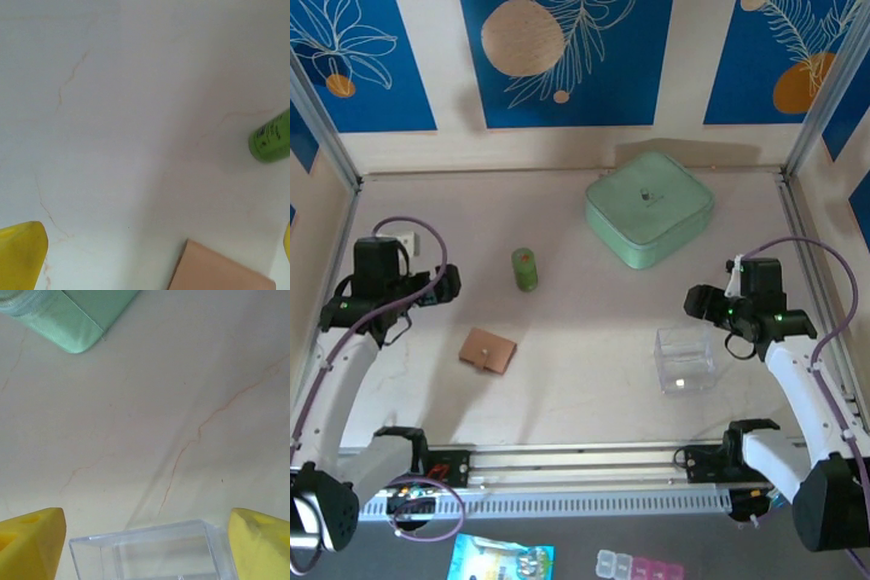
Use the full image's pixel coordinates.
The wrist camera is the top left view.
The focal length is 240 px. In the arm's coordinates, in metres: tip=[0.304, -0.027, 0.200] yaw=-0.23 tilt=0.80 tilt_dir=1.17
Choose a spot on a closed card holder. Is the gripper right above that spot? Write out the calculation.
Closed card holder: at (221, 273)
Spot straight below the gripper: (136, 230)
Error right in the picture ~ 0.086 m
Error up in the picture ~ -0.043 m
Picture right, in the arm's axes = (cos(yaw), sin(yaw)) = (cos(-0.23), sin(-0.23)) = (0.974, -0.228)
Picture up, in the arm's axes = (-sin(yaw), cos(yaw)) = (0.228, 0.974)
Move = error right * picture right + error up * picture up = 0.086 * (0.974, -0.228) + (-0.043) * (0.228, 0.974) = (0.074, -0.061) m
Target = tip + move = (0.304, -0.027) + (0.074, -0.061) = (0.378, -0.088) m
Length of the move = sqrt(0.074**2 + (-0.061)**2) = 0.096 m
Lined up (within 0.02 m)? 0.096 >= 0.02, so no
